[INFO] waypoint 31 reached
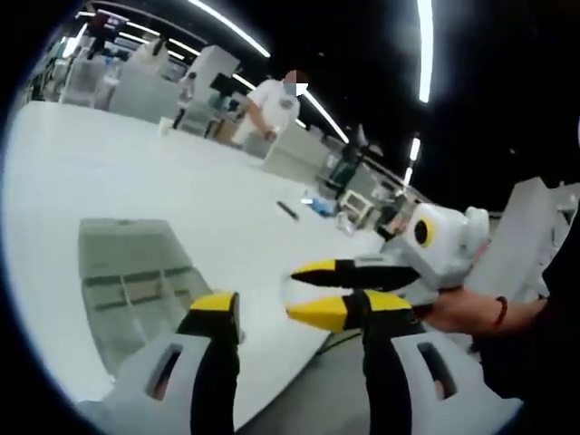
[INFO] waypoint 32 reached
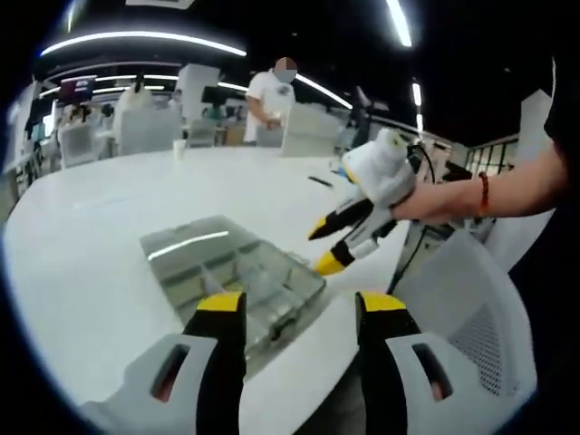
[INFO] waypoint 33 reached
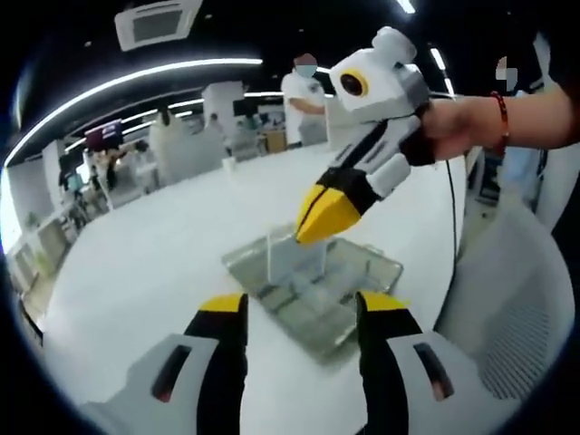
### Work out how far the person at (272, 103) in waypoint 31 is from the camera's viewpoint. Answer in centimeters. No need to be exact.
144cm.

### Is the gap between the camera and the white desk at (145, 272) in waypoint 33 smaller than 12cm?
No.

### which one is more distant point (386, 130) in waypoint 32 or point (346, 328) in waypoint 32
Point (346, 328) in waypoint 32.

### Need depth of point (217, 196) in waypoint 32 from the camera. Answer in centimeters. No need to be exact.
48cm.

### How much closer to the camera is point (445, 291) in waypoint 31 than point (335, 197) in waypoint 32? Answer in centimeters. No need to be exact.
53cm.

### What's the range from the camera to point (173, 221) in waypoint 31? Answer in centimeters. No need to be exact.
33cm.

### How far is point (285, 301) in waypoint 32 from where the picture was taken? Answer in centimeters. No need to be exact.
19cm.

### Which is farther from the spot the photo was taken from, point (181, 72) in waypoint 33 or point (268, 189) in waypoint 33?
Point (181, 72) in waypoint 33.

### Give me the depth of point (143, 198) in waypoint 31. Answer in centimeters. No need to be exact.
31cm.

